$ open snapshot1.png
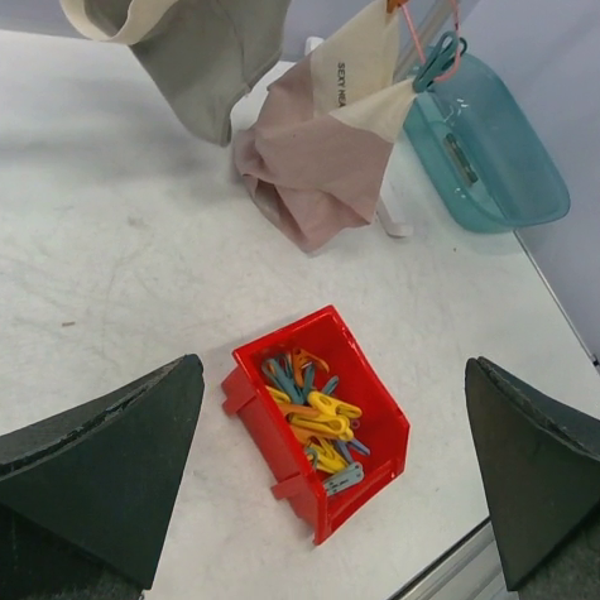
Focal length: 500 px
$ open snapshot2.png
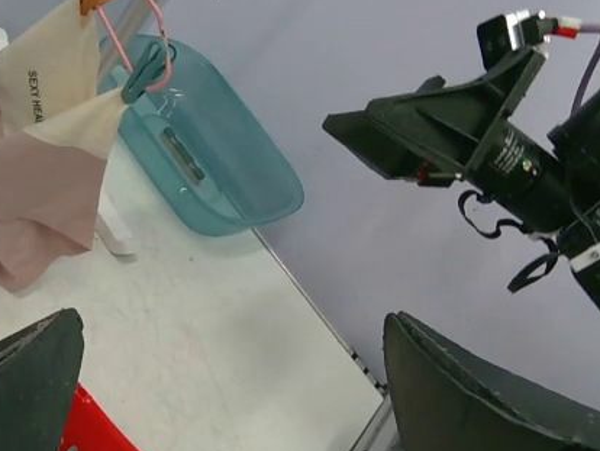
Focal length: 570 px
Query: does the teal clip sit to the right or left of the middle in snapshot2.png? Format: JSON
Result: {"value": "left"}
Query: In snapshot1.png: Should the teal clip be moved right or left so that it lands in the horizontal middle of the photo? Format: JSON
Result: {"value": "left"}
